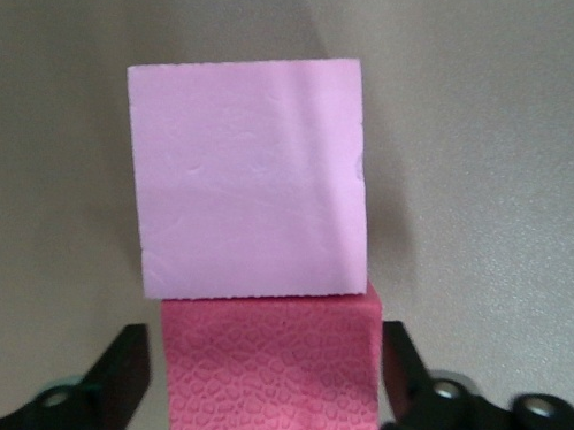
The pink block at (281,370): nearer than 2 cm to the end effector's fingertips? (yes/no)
no
